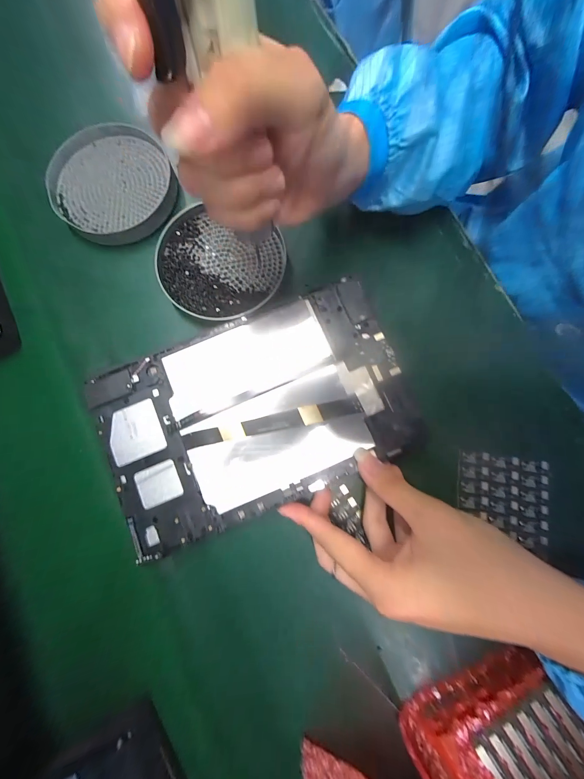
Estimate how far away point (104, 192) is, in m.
0.271
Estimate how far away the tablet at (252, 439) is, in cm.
23.1
